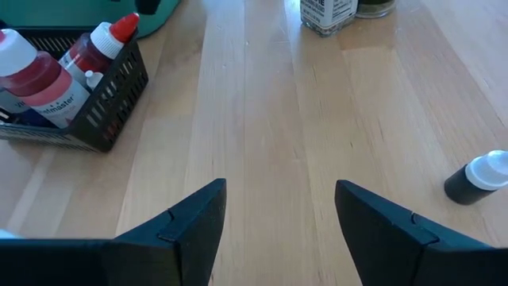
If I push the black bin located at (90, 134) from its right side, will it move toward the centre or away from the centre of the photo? away from the centre
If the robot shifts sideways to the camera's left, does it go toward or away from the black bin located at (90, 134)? toward
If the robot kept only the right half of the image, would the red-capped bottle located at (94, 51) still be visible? no
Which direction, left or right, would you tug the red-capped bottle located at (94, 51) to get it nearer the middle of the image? right
